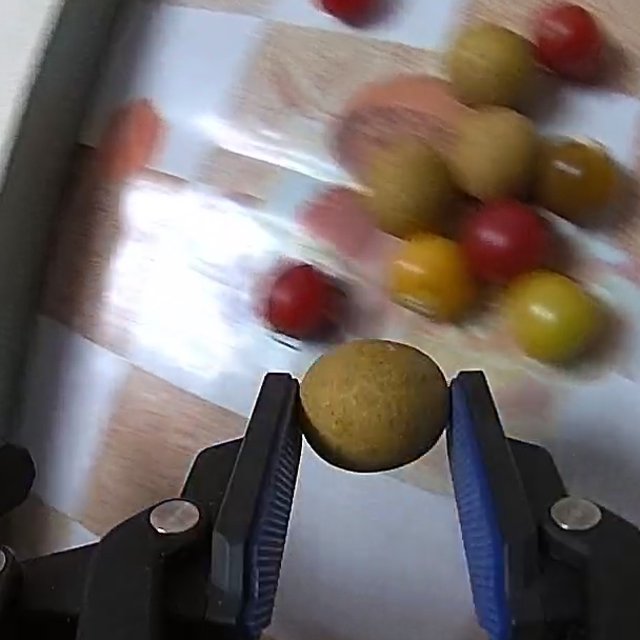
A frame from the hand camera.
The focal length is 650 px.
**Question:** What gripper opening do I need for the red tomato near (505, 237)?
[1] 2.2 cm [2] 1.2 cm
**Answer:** 1

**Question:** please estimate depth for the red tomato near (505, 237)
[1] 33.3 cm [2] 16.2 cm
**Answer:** 2

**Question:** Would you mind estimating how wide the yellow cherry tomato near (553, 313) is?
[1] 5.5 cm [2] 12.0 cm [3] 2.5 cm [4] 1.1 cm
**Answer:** 3

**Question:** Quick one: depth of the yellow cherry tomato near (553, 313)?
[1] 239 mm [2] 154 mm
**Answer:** 2

